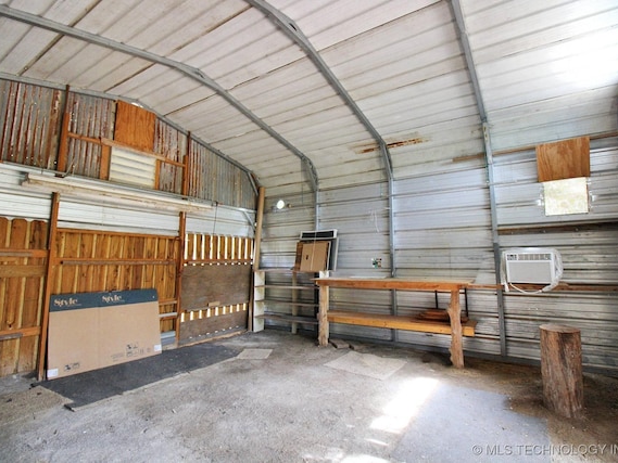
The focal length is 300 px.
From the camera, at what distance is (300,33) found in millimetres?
3656

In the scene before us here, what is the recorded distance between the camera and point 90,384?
396 centimetres

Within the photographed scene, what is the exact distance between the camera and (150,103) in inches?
213

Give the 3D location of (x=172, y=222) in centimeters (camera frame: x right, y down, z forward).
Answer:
(-260, -17, 589)

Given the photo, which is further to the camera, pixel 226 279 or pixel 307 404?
pixel 226 279

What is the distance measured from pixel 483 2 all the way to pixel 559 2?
0.72 meters

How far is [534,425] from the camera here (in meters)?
2.68

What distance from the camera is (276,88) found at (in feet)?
15.5

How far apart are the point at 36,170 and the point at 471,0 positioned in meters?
5.77

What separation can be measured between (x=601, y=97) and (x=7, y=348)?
8496 mm

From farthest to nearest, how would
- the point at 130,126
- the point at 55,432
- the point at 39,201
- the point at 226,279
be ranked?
the point at 226,279
the point at 130,126
the point at 39,201
the point at 55,432

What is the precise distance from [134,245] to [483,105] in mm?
6112

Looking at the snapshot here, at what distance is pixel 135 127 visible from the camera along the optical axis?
540cm

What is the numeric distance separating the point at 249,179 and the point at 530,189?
5810 mm

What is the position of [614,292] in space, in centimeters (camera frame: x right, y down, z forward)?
(416, 83, 395)

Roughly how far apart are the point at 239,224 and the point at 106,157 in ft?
9.56

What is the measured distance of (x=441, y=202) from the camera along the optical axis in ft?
17.5

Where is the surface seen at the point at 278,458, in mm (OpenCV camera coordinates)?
(-230, 1755, 2345)

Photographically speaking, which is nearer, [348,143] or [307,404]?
[307,404]

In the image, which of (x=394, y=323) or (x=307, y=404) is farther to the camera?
(x=394, y=323)

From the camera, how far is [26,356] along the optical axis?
419 centimetres

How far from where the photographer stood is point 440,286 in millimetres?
4206

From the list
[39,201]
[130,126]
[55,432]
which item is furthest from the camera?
[130,126]
